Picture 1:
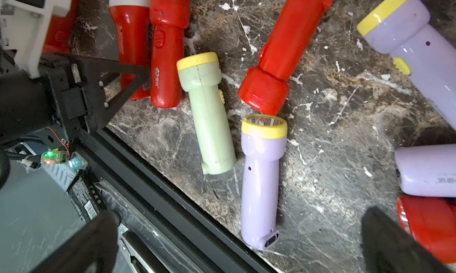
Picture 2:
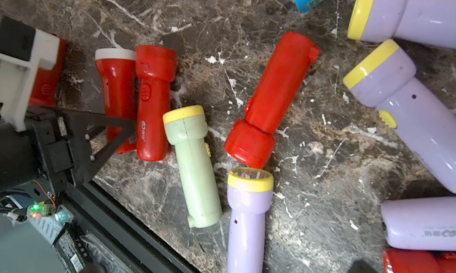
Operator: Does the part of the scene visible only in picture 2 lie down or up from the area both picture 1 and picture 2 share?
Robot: up
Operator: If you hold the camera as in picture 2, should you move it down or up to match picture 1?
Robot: down
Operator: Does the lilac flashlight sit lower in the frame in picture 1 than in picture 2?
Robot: no
